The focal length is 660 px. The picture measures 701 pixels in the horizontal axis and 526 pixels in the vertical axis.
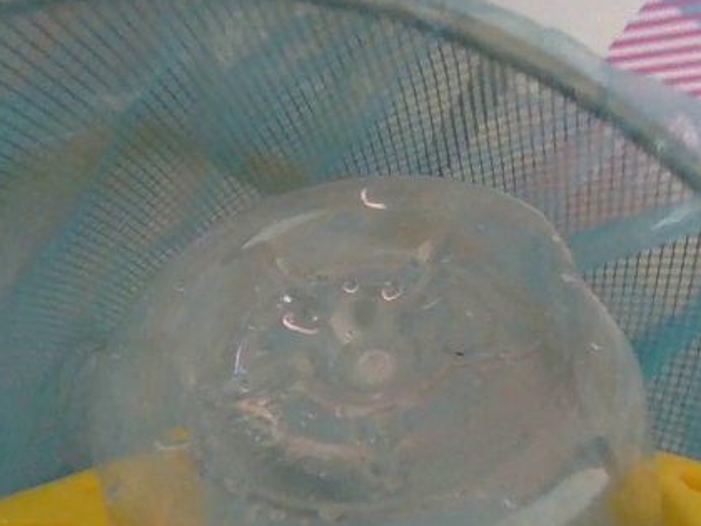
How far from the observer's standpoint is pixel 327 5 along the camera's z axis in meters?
0.158

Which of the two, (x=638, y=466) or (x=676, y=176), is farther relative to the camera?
(x=676, y=176)

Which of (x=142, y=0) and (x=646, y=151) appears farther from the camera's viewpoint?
(x=646, y=151)

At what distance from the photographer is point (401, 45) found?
17.0cm

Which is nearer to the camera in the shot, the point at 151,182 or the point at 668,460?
the point at 668,460

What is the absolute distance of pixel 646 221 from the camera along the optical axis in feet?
0.606

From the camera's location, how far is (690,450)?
0.642 feet

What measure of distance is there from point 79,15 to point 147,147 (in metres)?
0.041

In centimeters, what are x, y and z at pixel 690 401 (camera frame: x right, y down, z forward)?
(10.4, 4.3, 19.4)

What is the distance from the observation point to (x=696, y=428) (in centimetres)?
19.3

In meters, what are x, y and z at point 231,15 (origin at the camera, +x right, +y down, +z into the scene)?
(-0.027, -0.057, 0.151)

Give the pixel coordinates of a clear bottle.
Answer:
(369, 369)

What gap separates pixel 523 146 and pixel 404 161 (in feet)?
0.116

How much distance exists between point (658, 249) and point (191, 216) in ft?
0.452

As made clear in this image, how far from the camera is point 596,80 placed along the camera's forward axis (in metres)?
0.175

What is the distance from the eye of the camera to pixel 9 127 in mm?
135

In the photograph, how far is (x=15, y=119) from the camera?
5.31 inches
